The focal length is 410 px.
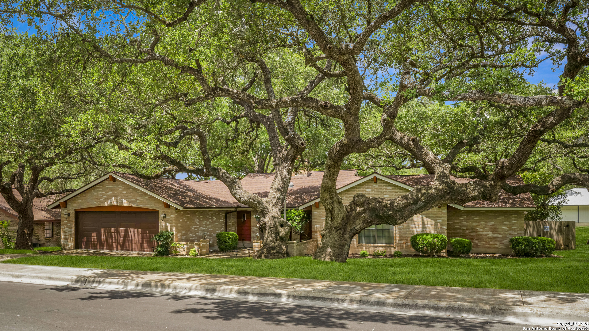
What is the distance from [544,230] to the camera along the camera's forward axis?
2353 centimetres

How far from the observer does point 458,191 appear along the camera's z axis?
14703 millimetres

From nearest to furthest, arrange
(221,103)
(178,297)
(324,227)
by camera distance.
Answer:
(178,297) → (324,227) → (221,103)

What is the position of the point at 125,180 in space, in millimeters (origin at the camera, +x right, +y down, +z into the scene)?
(-9577, 825, 22984)

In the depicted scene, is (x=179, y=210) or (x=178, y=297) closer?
(x=178, y=297)

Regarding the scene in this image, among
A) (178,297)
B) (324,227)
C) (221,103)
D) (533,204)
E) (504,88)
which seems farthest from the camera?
(221,103)

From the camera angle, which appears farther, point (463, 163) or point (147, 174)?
point (463, 163)

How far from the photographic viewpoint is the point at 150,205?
22.9 m

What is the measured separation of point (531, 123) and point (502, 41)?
196 inches

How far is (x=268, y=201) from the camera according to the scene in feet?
63.1

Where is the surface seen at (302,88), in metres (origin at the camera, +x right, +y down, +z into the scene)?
(0.52, -5.33, 28.03)

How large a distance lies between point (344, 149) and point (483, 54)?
20.8ft

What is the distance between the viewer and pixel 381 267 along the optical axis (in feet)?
47.3

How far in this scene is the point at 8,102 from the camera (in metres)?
18.2

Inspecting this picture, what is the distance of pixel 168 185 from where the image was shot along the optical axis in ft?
82.6

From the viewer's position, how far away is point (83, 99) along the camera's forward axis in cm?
1653

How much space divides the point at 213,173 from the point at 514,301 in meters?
13.9

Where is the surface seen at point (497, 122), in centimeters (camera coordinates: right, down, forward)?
(988, -212, 1980)

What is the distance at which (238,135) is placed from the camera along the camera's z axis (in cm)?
2684

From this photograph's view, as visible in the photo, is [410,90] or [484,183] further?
[484,183]

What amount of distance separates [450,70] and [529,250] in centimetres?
1118

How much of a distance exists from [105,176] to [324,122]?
47.6ft

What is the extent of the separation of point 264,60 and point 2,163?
52.9ft
